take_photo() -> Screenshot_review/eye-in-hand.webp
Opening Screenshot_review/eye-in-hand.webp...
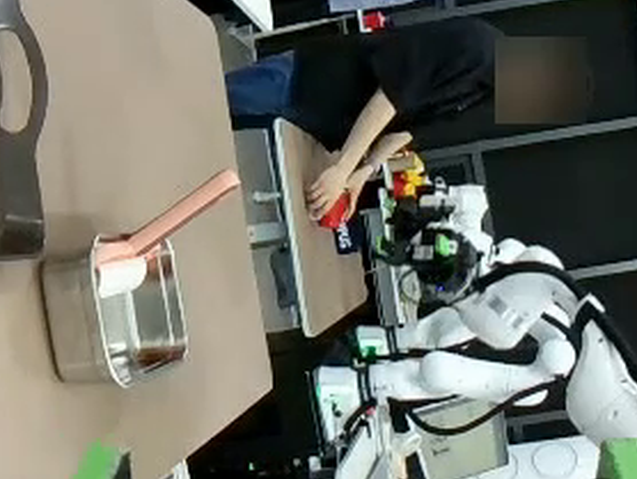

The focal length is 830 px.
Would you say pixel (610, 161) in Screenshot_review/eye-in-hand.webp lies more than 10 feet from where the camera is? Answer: Yes.
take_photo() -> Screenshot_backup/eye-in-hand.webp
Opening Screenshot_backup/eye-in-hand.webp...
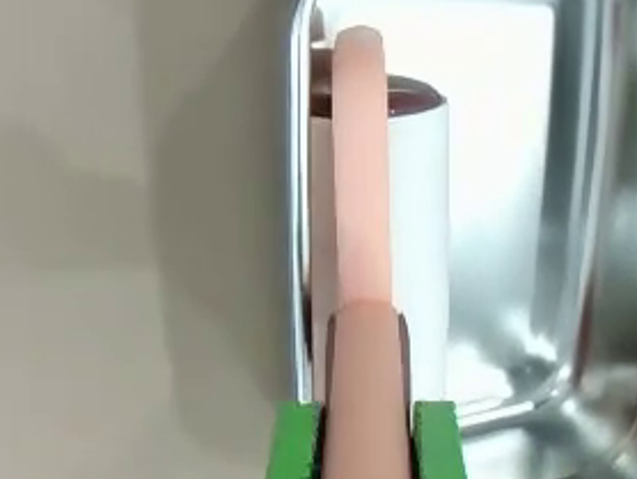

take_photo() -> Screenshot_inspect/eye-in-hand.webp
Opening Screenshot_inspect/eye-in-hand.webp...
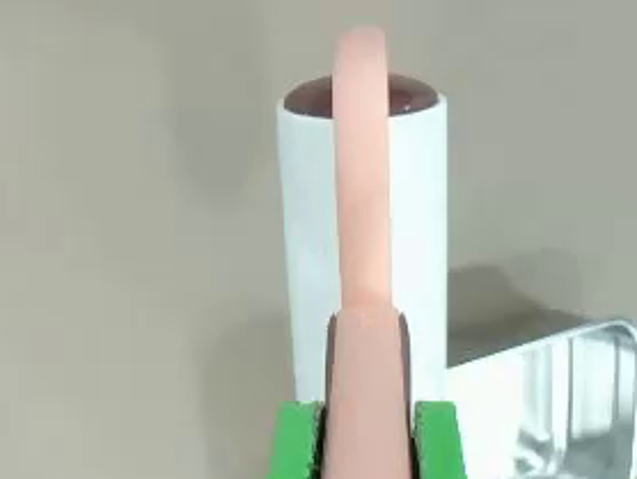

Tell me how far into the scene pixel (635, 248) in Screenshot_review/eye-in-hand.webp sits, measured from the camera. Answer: The distance between the camera and pixel (635, 248) in Screenshot_review/eye-in-hand.webp comes out to 15.1 feet.
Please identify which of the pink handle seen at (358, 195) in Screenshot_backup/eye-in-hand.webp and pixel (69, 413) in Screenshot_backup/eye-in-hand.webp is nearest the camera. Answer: For the pink handle seen at (358, 195) in Screenshot_backup/eye-in-hand.webp versus pixel (69, 413) in Screenshot_backup/eye-in-hand.webp, closer to the camera is the pink handle seen at (358, 195) in Screenshot_backup/eye-in-hand.webp.
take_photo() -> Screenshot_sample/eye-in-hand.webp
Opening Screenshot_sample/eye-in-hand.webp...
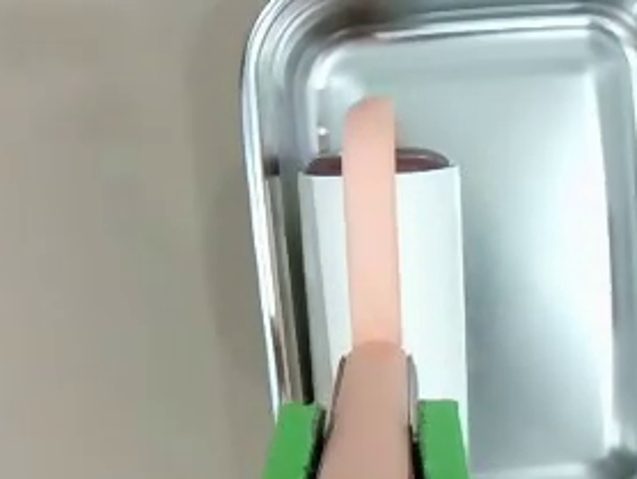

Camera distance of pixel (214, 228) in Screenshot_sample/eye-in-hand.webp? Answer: Pixel (214, 228) in Screenshot_sample/eye-in-hand.webp lies at roughly 0.9 feet from the camera.
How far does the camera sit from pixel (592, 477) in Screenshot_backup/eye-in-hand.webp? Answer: Pixel (592, 477) in Screenshot_backup/eye-in-hand.webp sits 0.9 feet from the camera.
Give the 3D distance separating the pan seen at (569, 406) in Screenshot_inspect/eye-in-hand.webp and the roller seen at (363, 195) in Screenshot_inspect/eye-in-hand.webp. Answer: Straight-line distance, the pan seen at (569, 406) in Screenshot_inspect/eye-in-hand.webp to the roller seen at (363, 195) in Screenshot_inspect/eye-in-hand.webp: 1.1 feet.
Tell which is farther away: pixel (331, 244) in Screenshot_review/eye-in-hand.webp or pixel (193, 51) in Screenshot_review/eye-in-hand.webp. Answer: Comparing pixel (193, 51) in Screenshot_review/eye-in-hand.webp and pixel (331, 244) in Screenshot_review/eye-in-hand.webp, the more distant object is pixel (331, 244) in Screenshot_review/eye-in-hand.webp.
